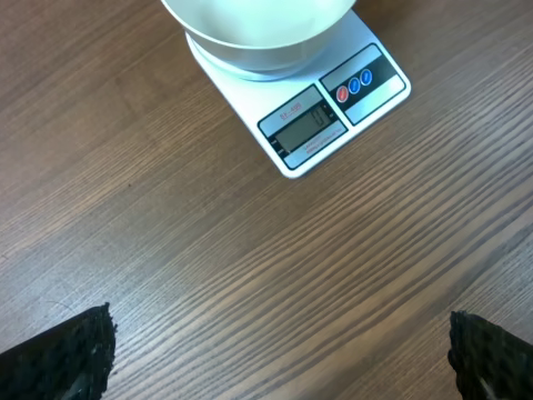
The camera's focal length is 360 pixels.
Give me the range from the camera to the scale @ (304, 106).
0.334 m.
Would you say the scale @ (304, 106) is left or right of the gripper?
Right.
